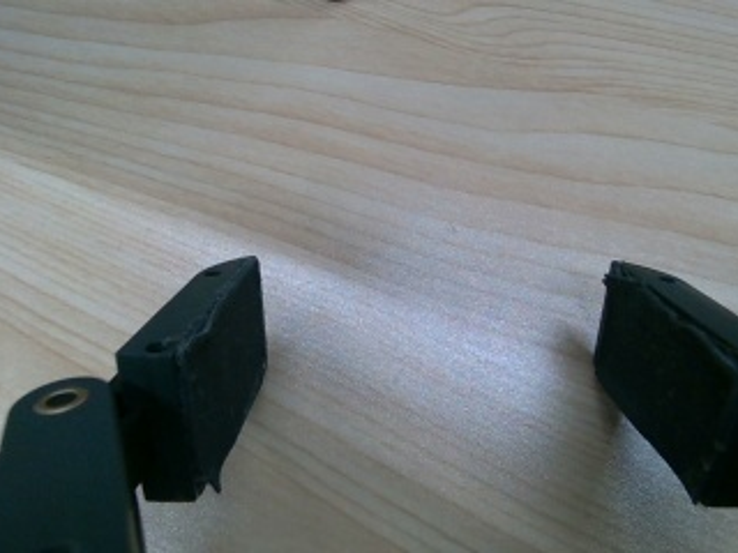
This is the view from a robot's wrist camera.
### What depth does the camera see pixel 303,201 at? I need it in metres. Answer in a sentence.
The z-distance from the camera to pixel 303,201 is 0.126 m.

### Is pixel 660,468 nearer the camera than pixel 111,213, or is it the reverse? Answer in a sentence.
Between pixel 660,468 and pixel 111,213, the lens is nearest to pixel 660,468.

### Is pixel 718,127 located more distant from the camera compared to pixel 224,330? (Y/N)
Y

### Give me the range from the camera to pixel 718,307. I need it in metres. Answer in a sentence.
Looking through the camera, pixel 718,307 is about 0.073 m away.

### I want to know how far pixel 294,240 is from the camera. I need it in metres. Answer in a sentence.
Pixel 294,240 is at a depth of 0.121 m.

